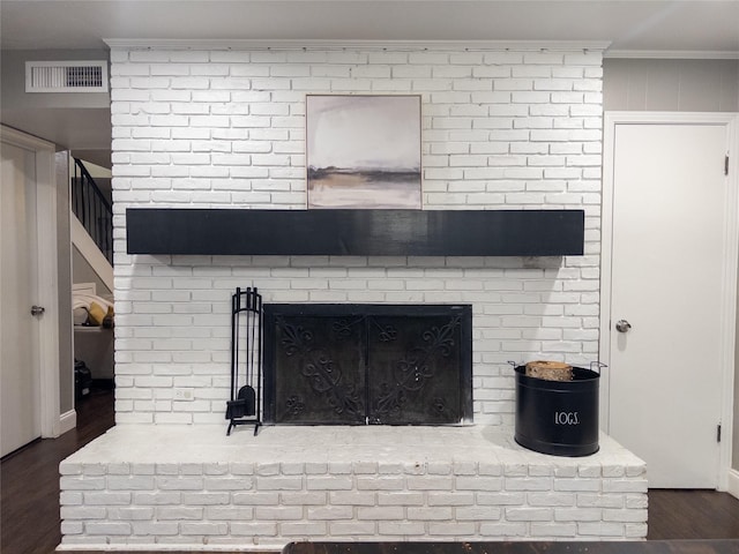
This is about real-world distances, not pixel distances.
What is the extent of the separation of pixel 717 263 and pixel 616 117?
1.05 metres

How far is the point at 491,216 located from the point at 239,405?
5.67 feet

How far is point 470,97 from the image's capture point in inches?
107

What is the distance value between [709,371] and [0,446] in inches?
179

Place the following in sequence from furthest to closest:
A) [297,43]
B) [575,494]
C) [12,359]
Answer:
[12,359], [297,43], [575,494]

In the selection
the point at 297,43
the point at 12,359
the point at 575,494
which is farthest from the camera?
the point at 12,359

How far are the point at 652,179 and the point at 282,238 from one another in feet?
7.15

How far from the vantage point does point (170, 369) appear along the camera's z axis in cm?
274

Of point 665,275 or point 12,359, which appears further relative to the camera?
point 12,359

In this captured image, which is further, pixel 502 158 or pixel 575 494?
pixel 502 158

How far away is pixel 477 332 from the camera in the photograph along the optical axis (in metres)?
2.75

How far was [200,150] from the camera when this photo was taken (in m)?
2.71

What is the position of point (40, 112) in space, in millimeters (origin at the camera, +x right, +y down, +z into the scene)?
(-1979, -991, 2867)

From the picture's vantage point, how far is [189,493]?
88.8 inches

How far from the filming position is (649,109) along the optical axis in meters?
2.79

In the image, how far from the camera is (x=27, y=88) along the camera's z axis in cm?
280

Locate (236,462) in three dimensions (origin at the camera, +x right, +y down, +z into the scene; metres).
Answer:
(-0.63, 0.88, 2.26)

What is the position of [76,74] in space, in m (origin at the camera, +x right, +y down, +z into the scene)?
(-1.71, -1.19, 2.79)

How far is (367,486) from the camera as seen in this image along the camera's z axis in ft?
7.37

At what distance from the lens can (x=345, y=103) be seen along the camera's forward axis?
2693mm

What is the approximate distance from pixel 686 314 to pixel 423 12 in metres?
2.27

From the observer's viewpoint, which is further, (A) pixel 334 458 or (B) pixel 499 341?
(B) pixel 499 341

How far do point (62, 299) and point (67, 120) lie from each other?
4.75 ft
